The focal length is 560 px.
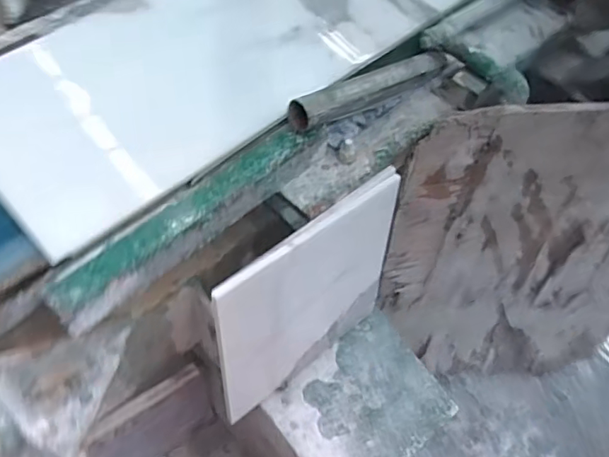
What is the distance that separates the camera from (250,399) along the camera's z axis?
813mm

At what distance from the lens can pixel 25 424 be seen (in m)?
0.543

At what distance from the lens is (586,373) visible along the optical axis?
1314 millimetres

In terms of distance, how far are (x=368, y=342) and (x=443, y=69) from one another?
1.484 ft

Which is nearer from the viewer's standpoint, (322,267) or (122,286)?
(122,286)

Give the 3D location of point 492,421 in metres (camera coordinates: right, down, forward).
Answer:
(0.418, 0.430, 1.254)

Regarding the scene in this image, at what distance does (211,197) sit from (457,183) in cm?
38.1

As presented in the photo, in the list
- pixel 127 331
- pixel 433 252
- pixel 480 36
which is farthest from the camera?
pixel 433 252

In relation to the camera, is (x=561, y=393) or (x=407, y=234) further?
(x=561, y=393)

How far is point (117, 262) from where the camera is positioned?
56.9 cm

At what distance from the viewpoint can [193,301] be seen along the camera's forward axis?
780 mm

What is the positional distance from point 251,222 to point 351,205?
14.8 cm

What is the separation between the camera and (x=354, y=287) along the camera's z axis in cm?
86.5

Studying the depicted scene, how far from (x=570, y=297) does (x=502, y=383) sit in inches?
12.49

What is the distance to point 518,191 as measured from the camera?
32.93 inches

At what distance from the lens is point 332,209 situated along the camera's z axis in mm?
698

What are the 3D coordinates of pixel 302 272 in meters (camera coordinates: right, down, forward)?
(-0.003, 0.053, 0.685)

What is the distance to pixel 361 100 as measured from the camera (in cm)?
70.4

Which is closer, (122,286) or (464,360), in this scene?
(122,286)

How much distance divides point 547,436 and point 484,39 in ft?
2.913

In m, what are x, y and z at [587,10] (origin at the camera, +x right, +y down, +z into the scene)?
(0.443, -0.342, 0.885)

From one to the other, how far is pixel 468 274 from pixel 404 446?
1.043 ft

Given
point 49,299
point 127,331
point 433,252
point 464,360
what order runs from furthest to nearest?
point 464,360 > point 433,252 > point 127,331 > point 49,299
